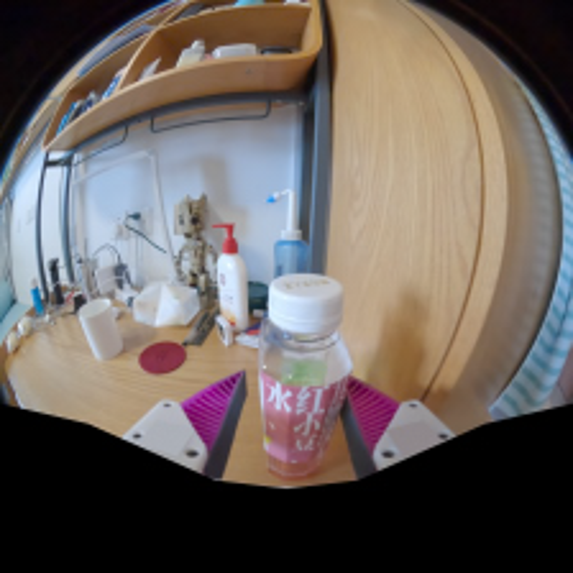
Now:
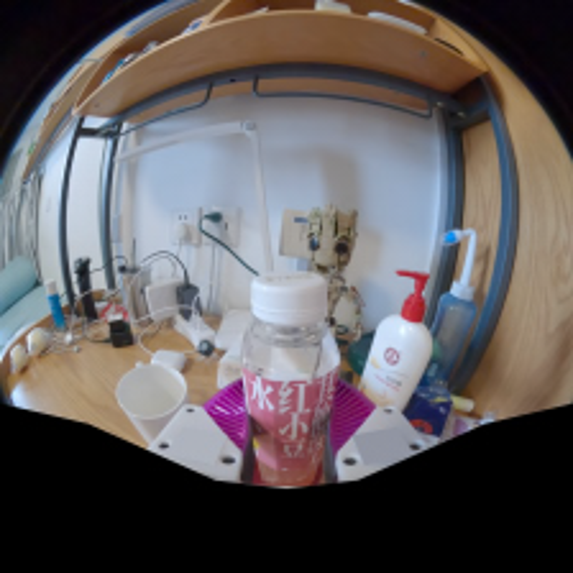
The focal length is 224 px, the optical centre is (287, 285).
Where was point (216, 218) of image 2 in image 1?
[136, 217]
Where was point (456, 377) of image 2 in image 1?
hidden
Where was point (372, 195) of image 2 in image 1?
[237, 182]
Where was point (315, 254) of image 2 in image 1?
[183, 227]
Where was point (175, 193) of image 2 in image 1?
[110, 203]
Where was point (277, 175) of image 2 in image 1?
[172, 180]
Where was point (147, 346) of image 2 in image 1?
hidden
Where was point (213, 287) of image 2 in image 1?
[138, 266]
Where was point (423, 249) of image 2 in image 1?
[283, 215]
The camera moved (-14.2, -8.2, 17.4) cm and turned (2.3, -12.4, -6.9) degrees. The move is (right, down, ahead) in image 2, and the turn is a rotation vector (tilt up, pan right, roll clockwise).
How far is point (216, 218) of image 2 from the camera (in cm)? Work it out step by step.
Same point in image 1: (136, 217)
Lens distortion: too large to triangulate
Estimated depth ≈ 42.5 cm
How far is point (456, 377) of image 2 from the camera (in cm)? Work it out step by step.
Same point in image 1: hidden, so can't triangulate
Estimated depth ≈ 25.0 cm
